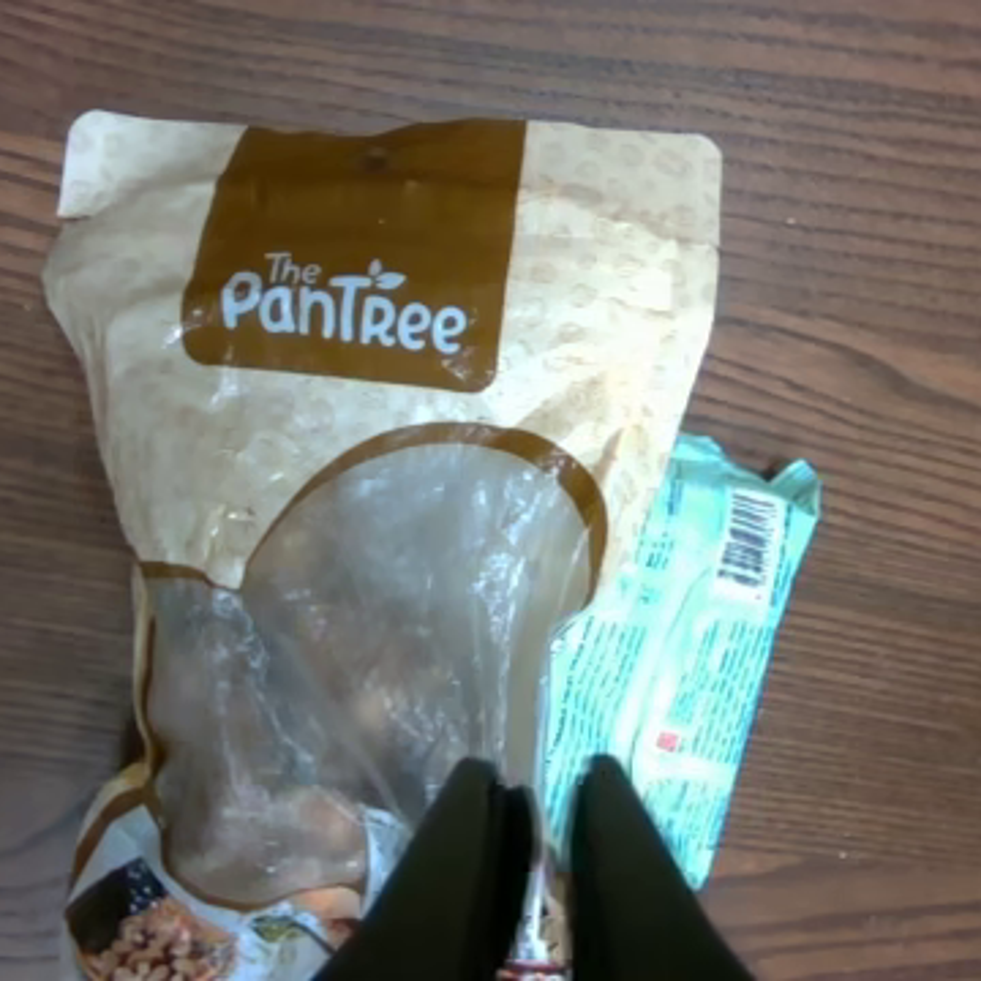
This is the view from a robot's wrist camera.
1. Distance the end effector must still advance to draw even with the teal packet near column 690, row 655?
12.2 cm
2. Estimate how far the teal packet near column 690, row 655 sits to the left or right of the gripper tips.
4.7 cm right
